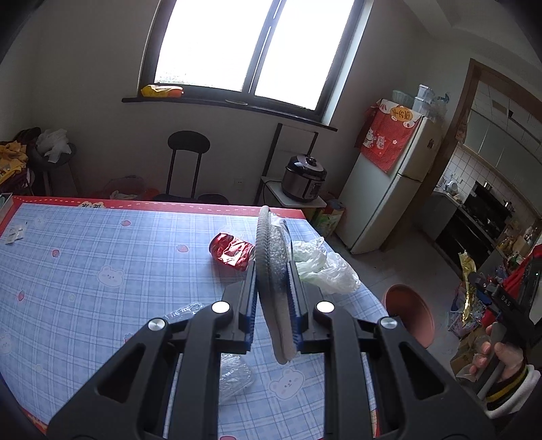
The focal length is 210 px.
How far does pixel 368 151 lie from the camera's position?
5.159ft

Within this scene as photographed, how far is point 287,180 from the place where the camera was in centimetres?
139.0

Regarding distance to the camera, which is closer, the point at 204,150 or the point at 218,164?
the point at 204,150

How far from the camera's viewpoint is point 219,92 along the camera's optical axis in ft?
3.834

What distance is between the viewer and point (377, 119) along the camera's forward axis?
145.8cm

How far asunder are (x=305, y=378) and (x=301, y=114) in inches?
66.62

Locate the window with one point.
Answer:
(251, 47)

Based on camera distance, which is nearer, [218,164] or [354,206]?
[218,164]

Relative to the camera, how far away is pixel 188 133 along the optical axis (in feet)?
3.284

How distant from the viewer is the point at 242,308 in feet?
0.257

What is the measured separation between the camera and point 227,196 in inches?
63.56

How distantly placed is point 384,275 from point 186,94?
218.4 centimetres

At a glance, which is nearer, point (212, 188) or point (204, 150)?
point (204, 150)

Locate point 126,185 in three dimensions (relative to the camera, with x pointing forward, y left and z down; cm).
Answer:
(110.4, 93.6, -20.3)

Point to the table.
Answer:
(84, 257)

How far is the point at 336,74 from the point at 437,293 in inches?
98.10

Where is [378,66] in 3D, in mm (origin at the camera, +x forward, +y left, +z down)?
(1288, -929, -1313)

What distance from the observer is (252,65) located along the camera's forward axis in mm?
1136

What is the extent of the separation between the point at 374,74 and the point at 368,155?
0.762m
